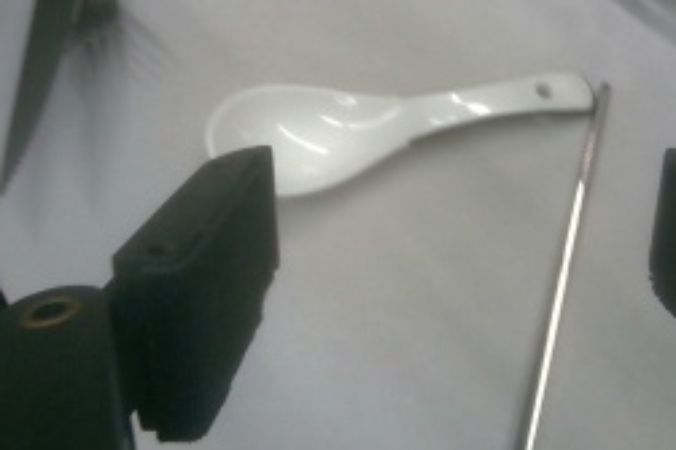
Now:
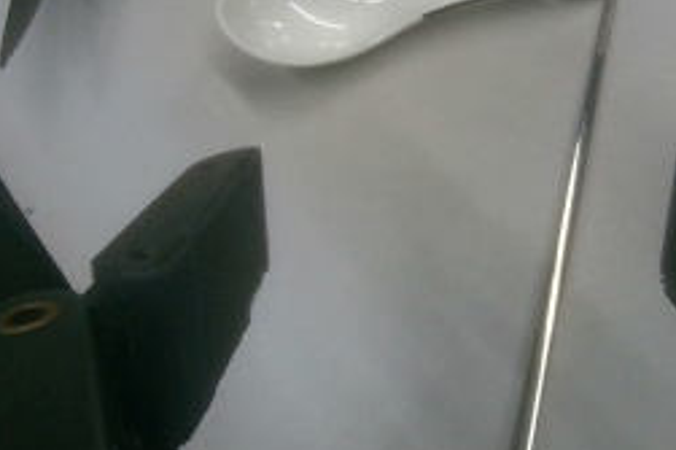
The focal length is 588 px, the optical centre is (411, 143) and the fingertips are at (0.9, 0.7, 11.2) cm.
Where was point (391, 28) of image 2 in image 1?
[376, 154]
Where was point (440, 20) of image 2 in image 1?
[426, 146]
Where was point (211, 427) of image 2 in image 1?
out of view
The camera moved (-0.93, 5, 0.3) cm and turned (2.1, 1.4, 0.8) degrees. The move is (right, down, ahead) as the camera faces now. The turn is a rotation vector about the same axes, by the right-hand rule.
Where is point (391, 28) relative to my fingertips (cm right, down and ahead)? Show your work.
Same point in image 1: (376, 154)
Lens distortion: small
With the camera's turn undone = (376, 154) rotated by (-2.1, -1.4, -0.8) degrees = (362, 176)
Disparity in y = 176 − 28 = 148 px
Pixels from centre = 176 − 143 = 33 px
Depth = (focal length × move down − pixels from centre × move ahead) / disparity = (588 × 5 − 33 × 0.3) / 148 = (2940 − 9.9) / 148 = 2930.1 / 148 = 19.8 cm
Right of the camera = (x − centre x) × depth / focal length = (391 − 411) × 19.8 / 588 = -0.7 cm
Down from the camera = (y − centre y) × depth / focal length = (28 − 143) × 19.8 / 588 = -3.9 cm
Offset = (right, down, depth) − fingertips = (-0.7, -3.9, 19.8) − (0.9, 0.7, 11.2) = (-1.6, -4.6, 8.6) cm
Between the fingers? no
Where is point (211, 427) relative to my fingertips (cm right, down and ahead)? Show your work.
Same point in image 1: out of view, so can't triangulate
Depth ≈ 15.6 cm
Right of the camera = (x − centre x) × depth / focal length = (211 − 411) × 15.6 / 588 = -5.3 cm
Down from the camera = (y − centre y) × depth / focal length = (427 − 143) × 15.6 / 588 = 7.5 cm
Offset = (right, down, depth) − fingertips = (-5.3, 7.5, 15.6) − (0.9, 0.7, 11.2) = (-6.2, 6.8, 4.4) cm
Between the fingers? no
